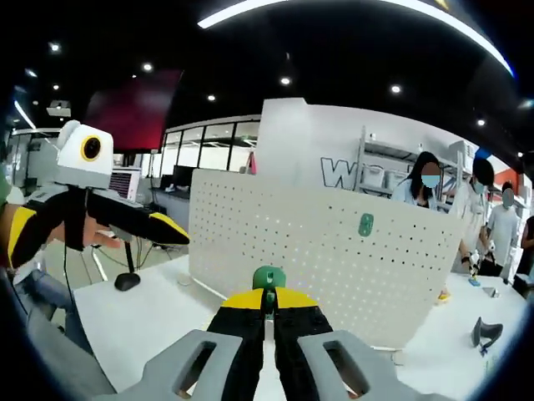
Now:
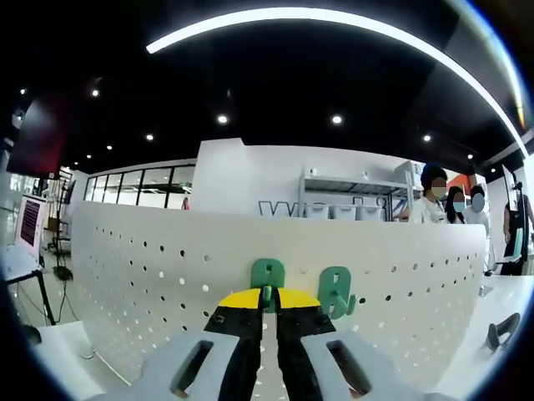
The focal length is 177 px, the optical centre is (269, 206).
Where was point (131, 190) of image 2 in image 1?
[192, 145]
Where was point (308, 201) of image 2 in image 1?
[366, 163]
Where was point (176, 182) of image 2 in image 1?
[239, 135]
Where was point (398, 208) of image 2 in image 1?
[447, 185]
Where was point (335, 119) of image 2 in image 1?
[394, 89]
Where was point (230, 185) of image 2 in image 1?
[294, 141]
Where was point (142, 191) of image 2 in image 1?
[204, 145]
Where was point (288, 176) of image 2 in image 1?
[349, 137]
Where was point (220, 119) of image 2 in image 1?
[283, 80]
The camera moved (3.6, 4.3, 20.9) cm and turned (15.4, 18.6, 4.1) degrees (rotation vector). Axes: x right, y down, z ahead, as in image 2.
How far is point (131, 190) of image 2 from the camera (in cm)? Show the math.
Same point in image 1: (192, 145)
Lens distortion: too large to triangulate
Depth by eye ≈ 363.2 cm
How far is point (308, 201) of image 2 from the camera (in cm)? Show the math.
Same point in image 1: (366, 163)
Lens distortion: too large to triangulate
Depth by eye ≈ 256.3 cm
